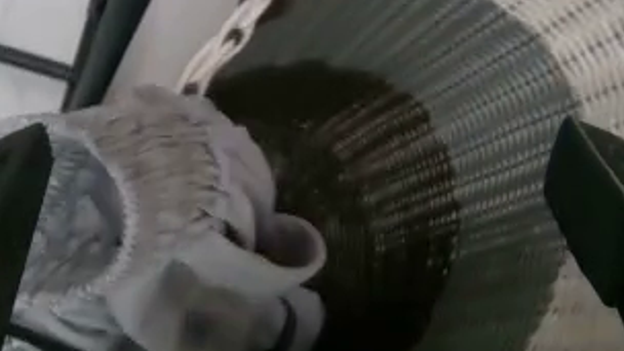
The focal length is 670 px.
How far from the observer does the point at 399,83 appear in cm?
67.3

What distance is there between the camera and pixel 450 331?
1.957 ft

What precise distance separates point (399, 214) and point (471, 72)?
19.0 centimetres

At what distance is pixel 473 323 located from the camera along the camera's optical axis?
0.576m

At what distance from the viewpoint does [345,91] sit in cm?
68.8

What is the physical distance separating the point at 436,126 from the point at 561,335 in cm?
28.2

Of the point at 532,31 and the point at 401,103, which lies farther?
the point at 401,103

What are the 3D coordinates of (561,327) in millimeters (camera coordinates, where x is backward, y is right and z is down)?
(-482, 173, 106)

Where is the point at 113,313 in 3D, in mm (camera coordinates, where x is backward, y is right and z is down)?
(-240, -73, 51)

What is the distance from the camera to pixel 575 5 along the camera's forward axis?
0.543 m

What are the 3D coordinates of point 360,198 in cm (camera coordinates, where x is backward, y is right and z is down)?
(-77.8, 5.4, 2.6)

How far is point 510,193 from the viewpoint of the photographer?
64.0cm

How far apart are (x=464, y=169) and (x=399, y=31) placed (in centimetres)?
17.5

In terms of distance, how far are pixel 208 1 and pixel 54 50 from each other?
0.204 m

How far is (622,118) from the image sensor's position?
21.98 inches

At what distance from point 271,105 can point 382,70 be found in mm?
123

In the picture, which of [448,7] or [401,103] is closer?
[448,7]

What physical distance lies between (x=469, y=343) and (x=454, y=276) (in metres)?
0.100

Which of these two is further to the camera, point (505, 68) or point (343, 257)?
point (343, 257)

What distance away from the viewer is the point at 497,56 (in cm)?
60.4

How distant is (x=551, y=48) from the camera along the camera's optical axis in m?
0.579
